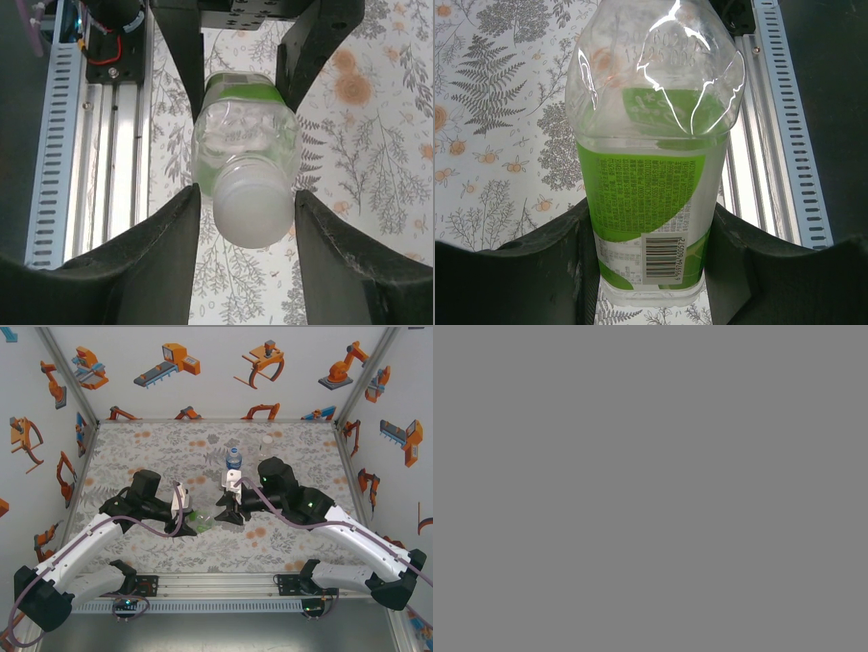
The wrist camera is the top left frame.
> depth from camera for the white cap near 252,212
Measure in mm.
147 mm
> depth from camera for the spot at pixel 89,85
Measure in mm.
483 mm
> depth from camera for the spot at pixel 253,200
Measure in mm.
145 mm
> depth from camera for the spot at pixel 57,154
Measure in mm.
459 mm
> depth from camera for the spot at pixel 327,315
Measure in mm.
86 mm
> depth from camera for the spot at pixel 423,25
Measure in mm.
487 mm
